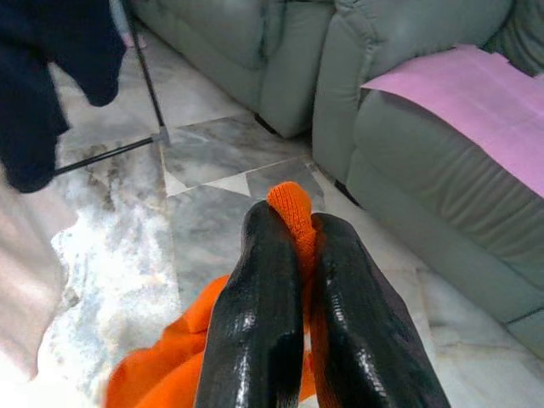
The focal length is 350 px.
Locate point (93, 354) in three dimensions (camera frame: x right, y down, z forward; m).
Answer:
(-0.383, 0.321, 0.731)

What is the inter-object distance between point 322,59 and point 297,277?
3.099 ft

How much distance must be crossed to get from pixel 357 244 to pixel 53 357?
2.830 ft

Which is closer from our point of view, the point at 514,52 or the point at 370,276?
the point at 370,276

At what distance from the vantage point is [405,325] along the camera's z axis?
0.06m

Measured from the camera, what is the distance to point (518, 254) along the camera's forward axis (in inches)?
26.61

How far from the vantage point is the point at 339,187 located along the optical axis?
1.12 meters

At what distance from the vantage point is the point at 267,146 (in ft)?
4.04

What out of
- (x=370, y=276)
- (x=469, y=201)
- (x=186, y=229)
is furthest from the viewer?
(x=186, y=229)

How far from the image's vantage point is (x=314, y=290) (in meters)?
0.07

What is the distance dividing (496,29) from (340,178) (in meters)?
0.62

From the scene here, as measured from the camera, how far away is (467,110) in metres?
0.69

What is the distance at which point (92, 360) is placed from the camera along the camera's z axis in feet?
2.38

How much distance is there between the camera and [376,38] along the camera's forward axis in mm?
747

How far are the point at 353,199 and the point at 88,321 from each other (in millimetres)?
790

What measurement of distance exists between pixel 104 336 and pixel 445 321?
820 millimetres

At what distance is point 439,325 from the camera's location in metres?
0.87

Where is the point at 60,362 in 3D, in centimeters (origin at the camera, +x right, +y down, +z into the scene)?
(-44.3, 33.0, 71.5)

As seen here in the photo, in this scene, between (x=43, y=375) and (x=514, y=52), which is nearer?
(x=43, y=375)

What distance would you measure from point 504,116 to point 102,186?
3.416 ft

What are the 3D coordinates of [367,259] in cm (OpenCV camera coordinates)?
(2.0, 1.2, 7.2)

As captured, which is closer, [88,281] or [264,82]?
[88,281]

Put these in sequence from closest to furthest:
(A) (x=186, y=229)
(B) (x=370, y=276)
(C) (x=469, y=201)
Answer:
1. (B) (x=370, y=276)
2. (C) (x=469, y=201)
3. (A) (x=186, y=229)
